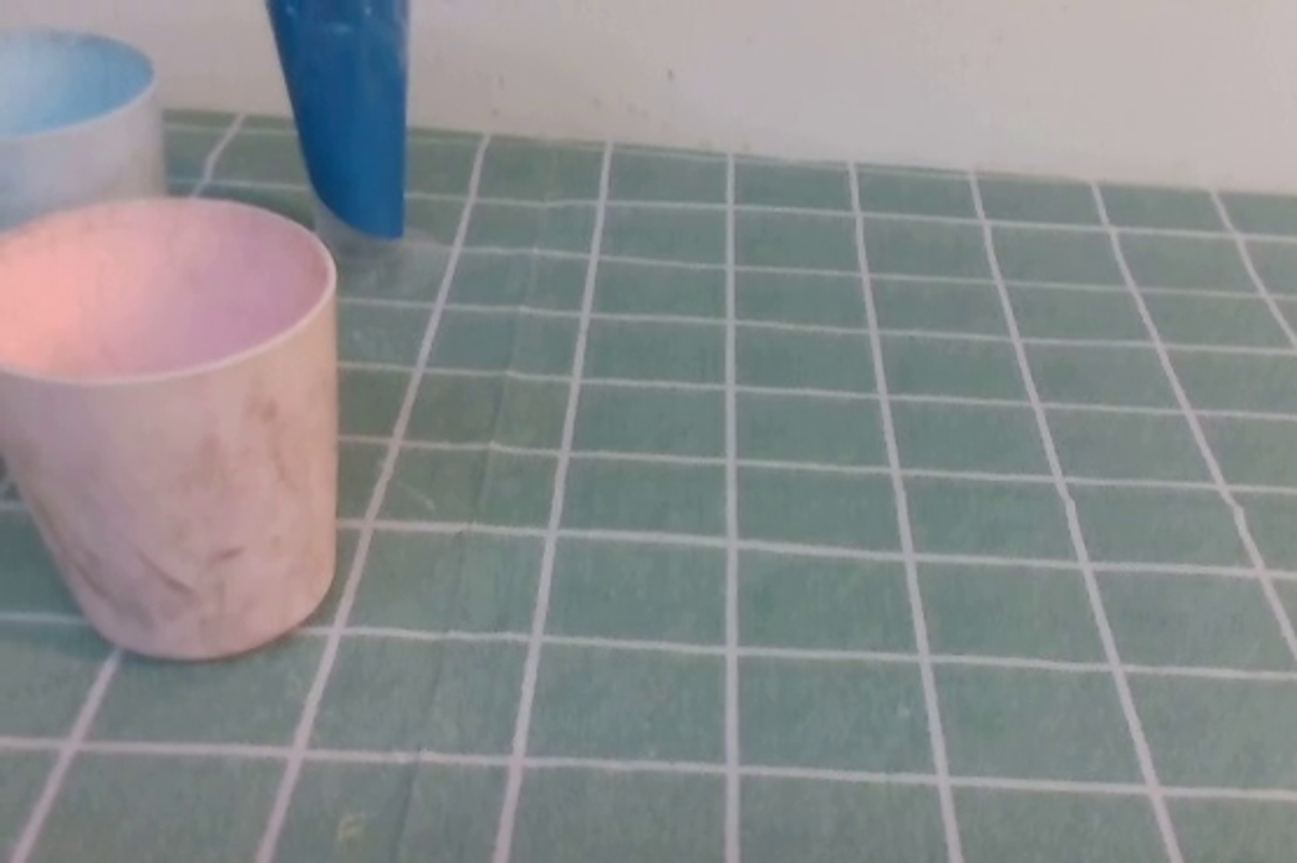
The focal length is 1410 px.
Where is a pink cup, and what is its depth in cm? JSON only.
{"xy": [169, 325], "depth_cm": 30.8}
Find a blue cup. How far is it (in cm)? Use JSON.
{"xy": [344, 47], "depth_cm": 38.5}
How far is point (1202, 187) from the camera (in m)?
0.554
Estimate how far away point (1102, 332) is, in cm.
46.2
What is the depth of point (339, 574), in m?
0.339
